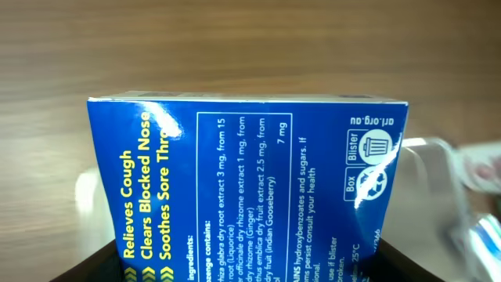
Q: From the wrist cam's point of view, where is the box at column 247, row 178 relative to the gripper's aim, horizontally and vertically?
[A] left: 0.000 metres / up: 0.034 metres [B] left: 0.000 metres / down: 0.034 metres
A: A
